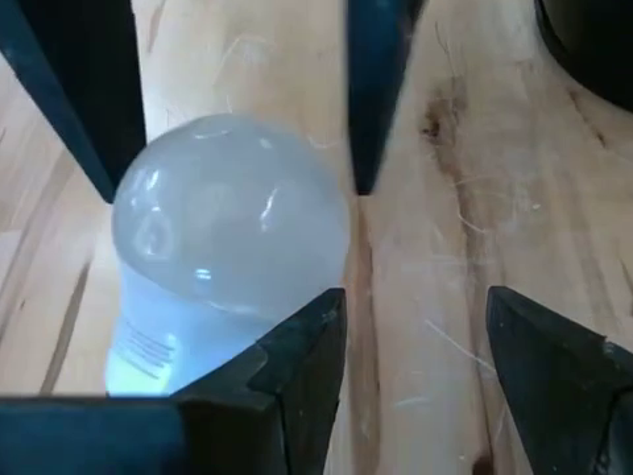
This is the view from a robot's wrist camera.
Q1. Horizontal and vertical move so the jaws point at the bulb in centimetres? Roughly is fine. Reply in plain English.
A1. Depth aside, aligning with the bulb needs a move of 4 centimeters to the left and 3 centimeters up.

Q2. what depth is the bulb at
Use centimetres. Roughly is fine. Reply in plain English.
A2. From the viewpoint of this photo, the bulb is 9 centimeters away.

